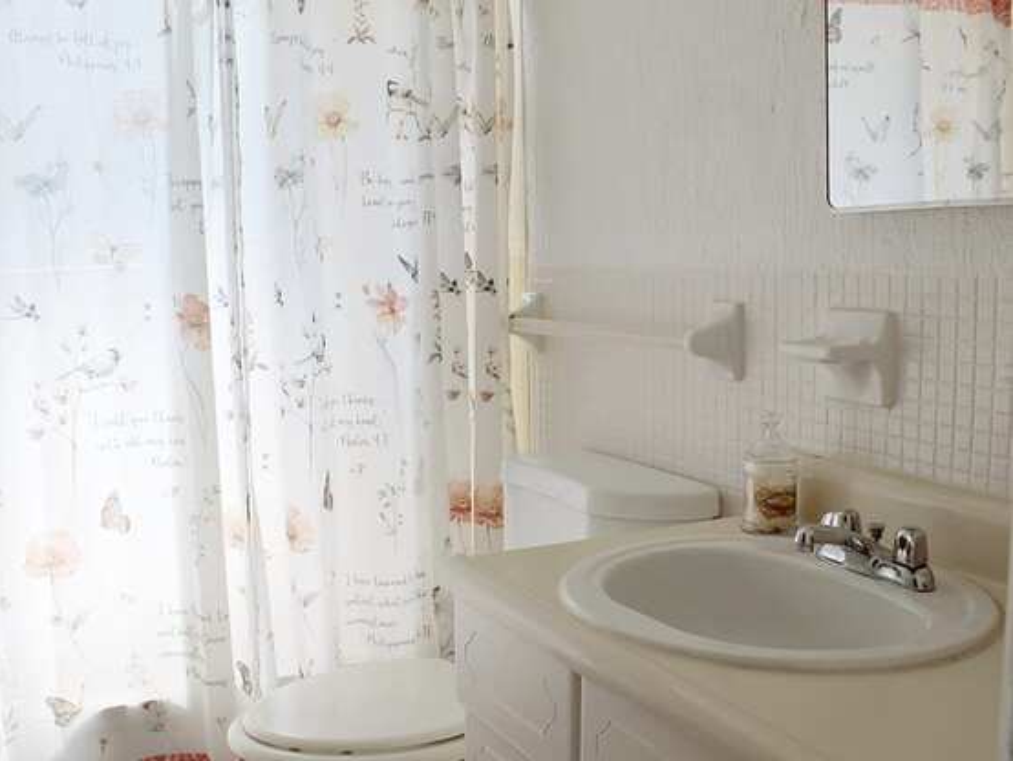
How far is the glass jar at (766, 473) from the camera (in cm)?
147.6
